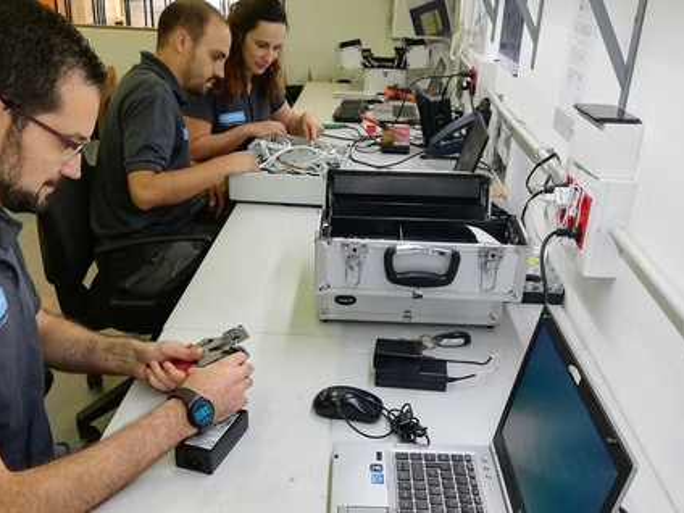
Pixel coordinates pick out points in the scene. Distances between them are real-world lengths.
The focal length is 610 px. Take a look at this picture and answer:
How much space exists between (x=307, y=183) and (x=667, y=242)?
4.08 ft

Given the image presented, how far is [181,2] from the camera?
1932 millimetres

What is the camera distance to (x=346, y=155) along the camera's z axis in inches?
93.5

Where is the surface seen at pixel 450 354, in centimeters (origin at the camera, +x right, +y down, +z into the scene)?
(22, 20, 126)

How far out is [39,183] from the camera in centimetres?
93

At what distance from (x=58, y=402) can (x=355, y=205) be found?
1.40 m

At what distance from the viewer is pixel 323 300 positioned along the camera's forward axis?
51.7 inches

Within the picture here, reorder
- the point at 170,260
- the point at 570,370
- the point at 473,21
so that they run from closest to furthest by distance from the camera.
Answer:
1. the point at 570,370
2. the point at 170,260
3. the point at 473,21

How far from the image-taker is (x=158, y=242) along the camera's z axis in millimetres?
1834

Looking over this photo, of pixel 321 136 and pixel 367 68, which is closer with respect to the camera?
pixel 321 136

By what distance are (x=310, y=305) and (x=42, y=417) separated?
587mm

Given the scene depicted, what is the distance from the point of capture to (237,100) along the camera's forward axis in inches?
96.5

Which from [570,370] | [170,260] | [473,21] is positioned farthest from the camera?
[473,21]

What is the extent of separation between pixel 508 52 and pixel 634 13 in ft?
3.78

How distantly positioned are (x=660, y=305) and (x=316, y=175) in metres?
1.28

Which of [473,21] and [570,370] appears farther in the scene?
[473,21]

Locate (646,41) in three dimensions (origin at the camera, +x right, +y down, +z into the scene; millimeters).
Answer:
(494, -350, 992)

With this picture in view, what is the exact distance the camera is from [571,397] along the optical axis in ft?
2.29

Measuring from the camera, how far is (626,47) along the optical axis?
41.7 inches

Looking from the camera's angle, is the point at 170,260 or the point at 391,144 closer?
the point at 170,260

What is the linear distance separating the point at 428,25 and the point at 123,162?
2434 mm

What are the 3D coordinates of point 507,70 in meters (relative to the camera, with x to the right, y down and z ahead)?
(0.57, -0.64, 2.12)

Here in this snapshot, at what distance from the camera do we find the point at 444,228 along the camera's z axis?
1.32m
